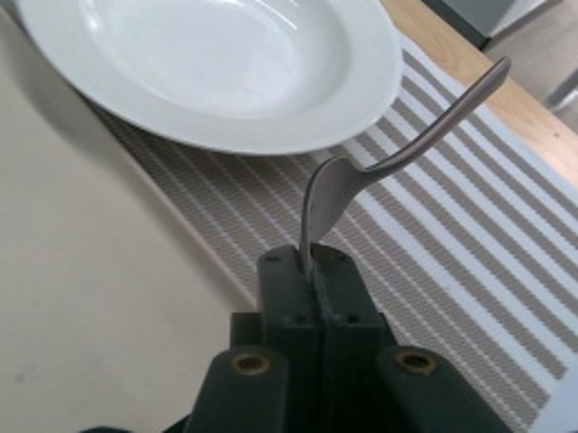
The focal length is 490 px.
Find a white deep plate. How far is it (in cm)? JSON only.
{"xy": [244, 72], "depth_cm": 27.8}
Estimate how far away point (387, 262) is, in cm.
25.0
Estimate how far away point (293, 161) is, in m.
0.264
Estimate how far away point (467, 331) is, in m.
0.244
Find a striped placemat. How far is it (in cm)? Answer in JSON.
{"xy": [494, 257], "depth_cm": 27.3}
